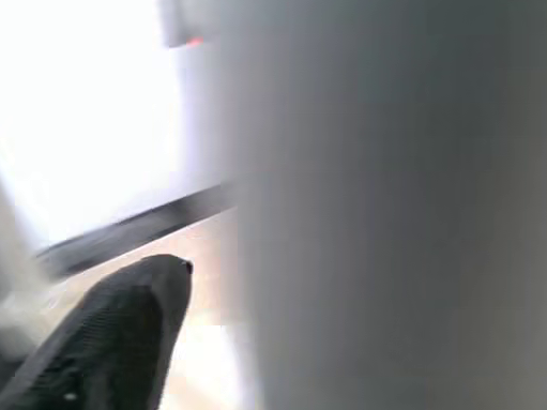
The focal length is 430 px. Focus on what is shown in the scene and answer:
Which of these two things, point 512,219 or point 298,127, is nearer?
point 512,219

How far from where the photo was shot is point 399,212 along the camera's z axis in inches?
2.52

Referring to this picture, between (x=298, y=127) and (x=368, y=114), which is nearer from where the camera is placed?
(x=368, y=114)

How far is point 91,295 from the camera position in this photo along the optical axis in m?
0.076

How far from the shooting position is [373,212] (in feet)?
0.213

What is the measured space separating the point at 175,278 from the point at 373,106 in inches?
1.96

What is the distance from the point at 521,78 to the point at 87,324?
0.248 feet

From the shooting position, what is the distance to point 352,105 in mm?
61

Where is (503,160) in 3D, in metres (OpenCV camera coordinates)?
(0.033, -0.007, 0.062)

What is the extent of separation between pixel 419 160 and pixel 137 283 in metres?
0.052

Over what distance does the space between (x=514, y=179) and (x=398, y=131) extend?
0.019m

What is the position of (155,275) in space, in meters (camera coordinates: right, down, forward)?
(-0.022, 0.013, 0.082)

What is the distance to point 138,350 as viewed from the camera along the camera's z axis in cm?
6.8

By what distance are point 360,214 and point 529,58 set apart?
0.182ft

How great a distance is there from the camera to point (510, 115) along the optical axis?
0.059 meters

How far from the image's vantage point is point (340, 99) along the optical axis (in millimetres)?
62

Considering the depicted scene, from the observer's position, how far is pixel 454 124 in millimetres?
60

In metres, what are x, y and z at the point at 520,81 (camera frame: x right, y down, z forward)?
(0.037, -0.018, 0.064)

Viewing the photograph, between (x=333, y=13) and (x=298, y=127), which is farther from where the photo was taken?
(x=298, y=127)

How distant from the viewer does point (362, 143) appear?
67 millimetres
